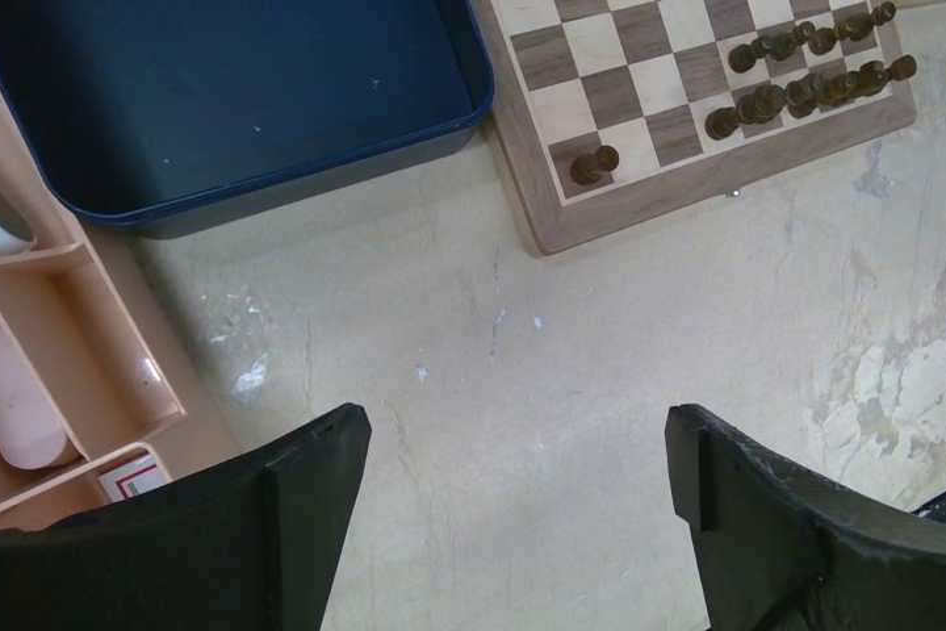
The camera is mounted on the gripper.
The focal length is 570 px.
[INFO] claw tip to the dark blue tray @ column 226, row 105 distance (millimetres): 237
